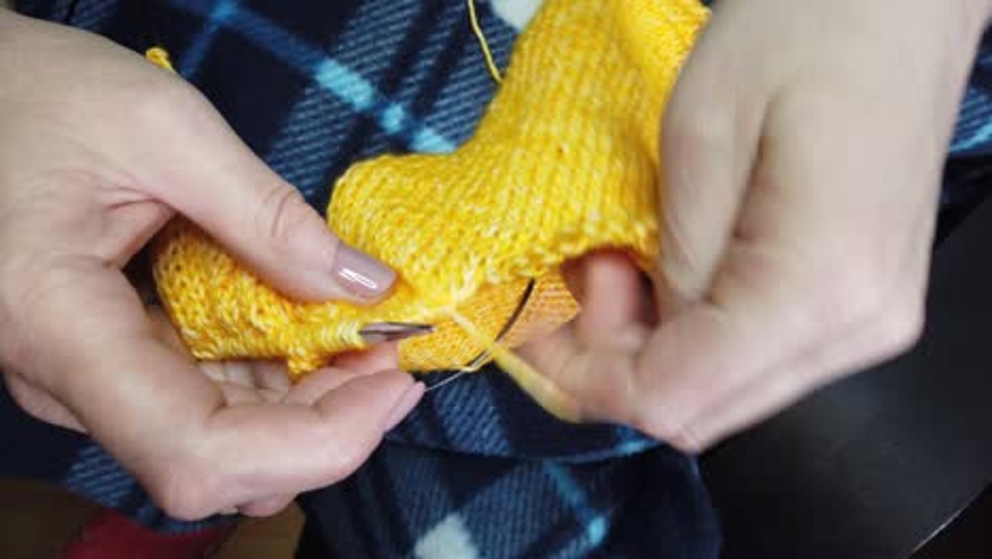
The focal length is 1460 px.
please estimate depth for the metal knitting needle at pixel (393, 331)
0.335 metres

